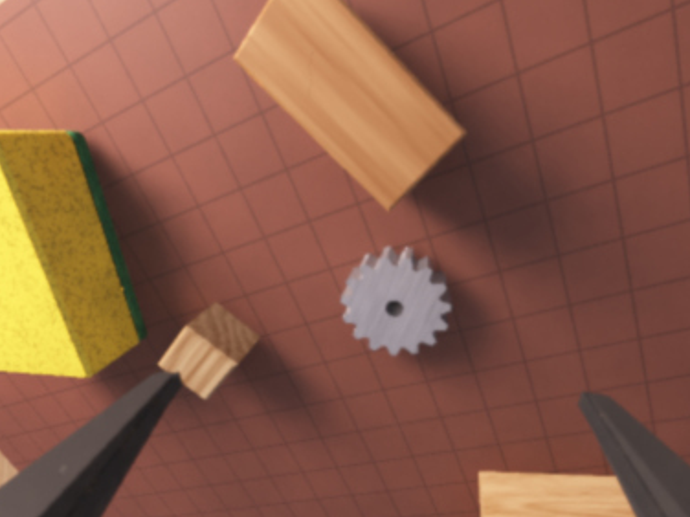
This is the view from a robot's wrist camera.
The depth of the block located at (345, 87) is 0.113 metres.
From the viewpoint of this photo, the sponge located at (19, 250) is 0.163 metres away.
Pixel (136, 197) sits 0.188 metres from the camera.
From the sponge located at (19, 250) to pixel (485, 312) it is 0.209 metres.
